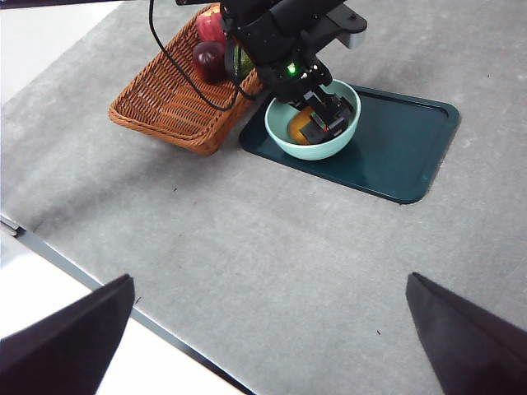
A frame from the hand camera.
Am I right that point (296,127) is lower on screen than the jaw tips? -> No.
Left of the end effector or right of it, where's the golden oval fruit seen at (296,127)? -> Right.
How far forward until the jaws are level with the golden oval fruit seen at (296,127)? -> 14.7 in.
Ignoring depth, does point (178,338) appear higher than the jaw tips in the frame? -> No.
